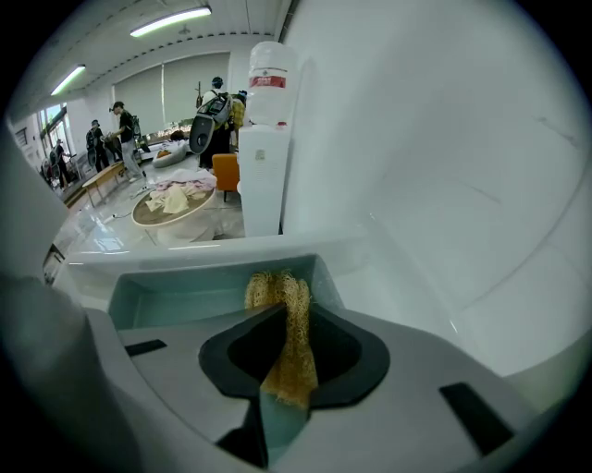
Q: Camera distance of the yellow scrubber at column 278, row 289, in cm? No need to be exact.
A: 12
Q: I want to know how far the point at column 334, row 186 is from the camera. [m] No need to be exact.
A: 0.35
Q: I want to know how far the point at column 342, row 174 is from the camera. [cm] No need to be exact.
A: 31
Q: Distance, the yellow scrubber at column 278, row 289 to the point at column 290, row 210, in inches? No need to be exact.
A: 30
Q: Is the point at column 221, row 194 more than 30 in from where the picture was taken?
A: yes
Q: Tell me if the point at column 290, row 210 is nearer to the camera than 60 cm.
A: no
